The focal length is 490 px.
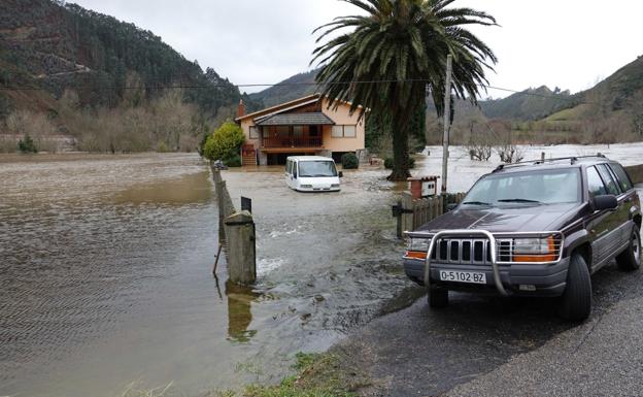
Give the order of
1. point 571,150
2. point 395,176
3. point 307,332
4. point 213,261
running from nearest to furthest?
point 307,332 < point 213,261 < point 395,176 < point 571,150

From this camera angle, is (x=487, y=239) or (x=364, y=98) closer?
(x=487, y=239)

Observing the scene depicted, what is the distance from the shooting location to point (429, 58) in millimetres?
21062

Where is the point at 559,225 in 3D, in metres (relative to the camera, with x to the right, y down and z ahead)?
(2.41, 0.27, 4.96)

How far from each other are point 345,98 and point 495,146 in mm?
22759

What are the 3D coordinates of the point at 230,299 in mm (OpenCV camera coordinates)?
(-1367, 1514, 7344)

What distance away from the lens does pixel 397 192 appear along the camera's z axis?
69.6 feet

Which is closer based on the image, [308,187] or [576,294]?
[576,294]

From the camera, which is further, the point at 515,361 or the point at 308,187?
the point at 308,187

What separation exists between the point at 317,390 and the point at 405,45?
62.2ft

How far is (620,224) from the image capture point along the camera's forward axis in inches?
266

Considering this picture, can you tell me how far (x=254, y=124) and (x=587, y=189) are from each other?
3870 cm

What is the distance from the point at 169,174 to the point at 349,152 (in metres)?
15.9

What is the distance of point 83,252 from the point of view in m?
11.1

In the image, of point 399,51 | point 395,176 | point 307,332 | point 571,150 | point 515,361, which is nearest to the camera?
point 515,361

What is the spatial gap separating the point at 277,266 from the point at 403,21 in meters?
15.6

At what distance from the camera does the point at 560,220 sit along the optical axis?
511 cm

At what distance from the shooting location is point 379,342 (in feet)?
16.9

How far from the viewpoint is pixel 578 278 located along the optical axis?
5000 millimetres

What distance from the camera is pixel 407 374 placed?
14.0 ft

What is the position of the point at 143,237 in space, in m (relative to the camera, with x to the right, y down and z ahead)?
(-4.60, 1.01, 12.66)

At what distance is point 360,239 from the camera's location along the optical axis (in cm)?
1120

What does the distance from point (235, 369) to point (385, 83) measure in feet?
58.4
